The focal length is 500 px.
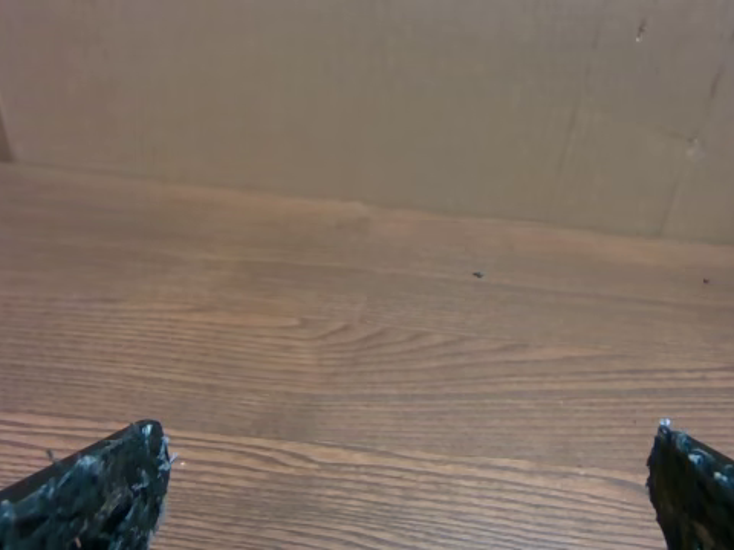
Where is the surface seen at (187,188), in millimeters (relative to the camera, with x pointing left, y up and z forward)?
(216, 105, 627)

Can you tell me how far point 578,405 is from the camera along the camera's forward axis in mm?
335

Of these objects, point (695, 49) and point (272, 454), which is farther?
point (695, 49)

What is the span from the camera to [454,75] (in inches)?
21.29

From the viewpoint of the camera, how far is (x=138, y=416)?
31.5 centimetres

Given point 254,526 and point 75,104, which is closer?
point 254,526

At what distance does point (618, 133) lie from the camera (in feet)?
1.79

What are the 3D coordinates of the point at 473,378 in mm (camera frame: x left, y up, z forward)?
(-78, -75, 356)

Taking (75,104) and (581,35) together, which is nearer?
(581,35)

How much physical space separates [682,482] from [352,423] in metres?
0.25

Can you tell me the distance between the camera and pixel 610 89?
52.5cm

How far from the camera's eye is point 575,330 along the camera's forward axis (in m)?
0.41

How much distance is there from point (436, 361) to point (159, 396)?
18.8 cm

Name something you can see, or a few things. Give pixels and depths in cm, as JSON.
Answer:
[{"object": "cardboard wall", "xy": [384, 106], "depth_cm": 56.8}]

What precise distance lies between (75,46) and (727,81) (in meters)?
0.72

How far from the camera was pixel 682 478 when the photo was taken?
0.258 feet

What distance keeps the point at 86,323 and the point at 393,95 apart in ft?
1.24

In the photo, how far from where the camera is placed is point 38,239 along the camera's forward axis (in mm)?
498
